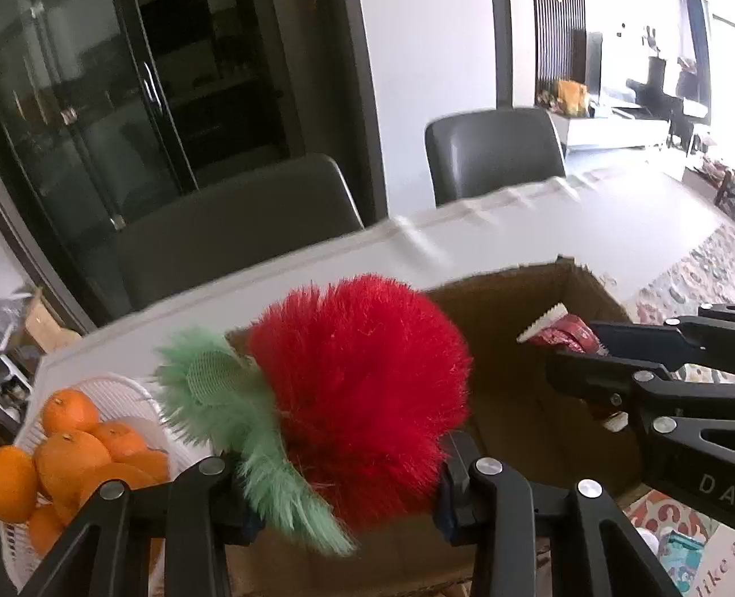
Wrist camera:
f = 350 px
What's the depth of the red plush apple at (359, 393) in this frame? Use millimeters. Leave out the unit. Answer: 76
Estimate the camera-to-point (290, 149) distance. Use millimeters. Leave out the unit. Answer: 1379
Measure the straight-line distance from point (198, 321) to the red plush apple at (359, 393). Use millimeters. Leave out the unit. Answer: 403
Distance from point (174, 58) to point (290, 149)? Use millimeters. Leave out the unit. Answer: 1917
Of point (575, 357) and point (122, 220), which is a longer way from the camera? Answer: point (122, 220)
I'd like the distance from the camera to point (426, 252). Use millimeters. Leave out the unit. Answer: 462
